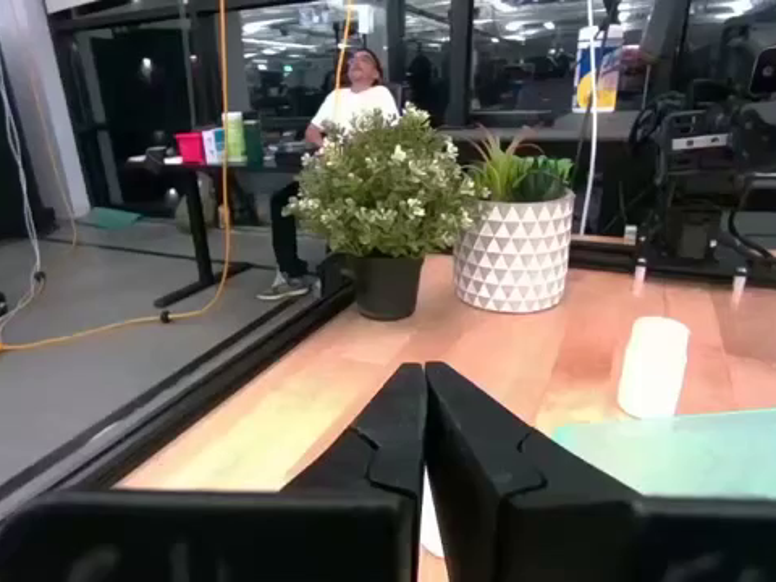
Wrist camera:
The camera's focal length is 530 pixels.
Someone wants to drag the dark pot at [387, 275] to the white patterned pot at [513, 249]. Do they drag it right or left in the picture?
=> Right
Is the green plant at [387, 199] too wide to fit between gripper fingers that open to 40 cm?
=> No
Which direction, right or left, would a robot push the green plant to get it to the white patterned pot at [513, 249]?
=> Right
